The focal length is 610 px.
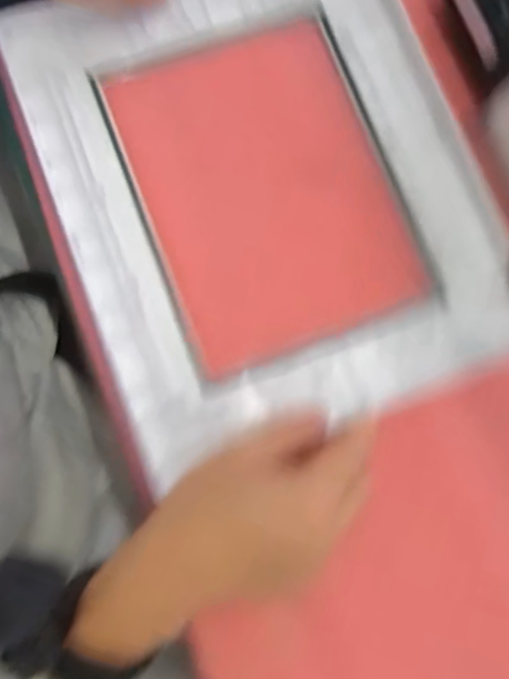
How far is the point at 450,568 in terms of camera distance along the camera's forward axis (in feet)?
1.261

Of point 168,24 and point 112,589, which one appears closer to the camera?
point 112,589

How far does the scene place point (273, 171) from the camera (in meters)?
0.382

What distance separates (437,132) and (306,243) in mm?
108

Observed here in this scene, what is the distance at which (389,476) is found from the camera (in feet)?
1.288

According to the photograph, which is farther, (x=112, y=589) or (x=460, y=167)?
(x=460, y=167)

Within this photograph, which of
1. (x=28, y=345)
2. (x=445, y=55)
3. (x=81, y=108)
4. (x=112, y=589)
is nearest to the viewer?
(x=112, y=589)

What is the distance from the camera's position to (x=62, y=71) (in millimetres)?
362

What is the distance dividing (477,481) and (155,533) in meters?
0.204

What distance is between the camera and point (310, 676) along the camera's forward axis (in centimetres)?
36.9

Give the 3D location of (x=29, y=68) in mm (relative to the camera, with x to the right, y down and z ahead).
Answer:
(-136, -164, 355)

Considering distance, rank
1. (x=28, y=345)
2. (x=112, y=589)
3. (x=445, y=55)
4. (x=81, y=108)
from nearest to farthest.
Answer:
(x=112, y=589), (x=81, y=108), (x=445, y=55), (x=28, y=345)

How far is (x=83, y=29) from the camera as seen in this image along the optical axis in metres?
0.364

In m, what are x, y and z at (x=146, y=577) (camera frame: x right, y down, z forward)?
(-0.050, 0.110, 0.291)

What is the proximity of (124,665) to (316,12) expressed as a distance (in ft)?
1.273

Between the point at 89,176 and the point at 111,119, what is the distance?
4.0 centimetres

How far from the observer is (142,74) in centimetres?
37.2

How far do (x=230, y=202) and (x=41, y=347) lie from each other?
9.41 inches

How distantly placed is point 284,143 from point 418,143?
8.5 centimetres

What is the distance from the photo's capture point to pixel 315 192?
387 mm

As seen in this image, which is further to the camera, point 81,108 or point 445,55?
point 445,55

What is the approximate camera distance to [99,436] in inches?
21.29

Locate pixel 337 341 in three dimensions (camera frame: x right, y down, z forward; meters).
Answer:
(0.050, 0.001, 0.373)
